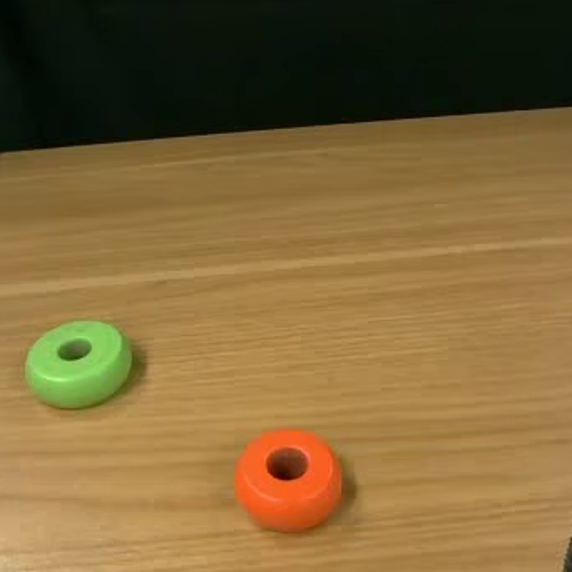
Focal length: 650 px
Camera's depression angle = 35 deg
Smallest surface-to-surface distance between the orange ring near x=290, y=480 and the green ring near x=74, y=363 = 8 cm
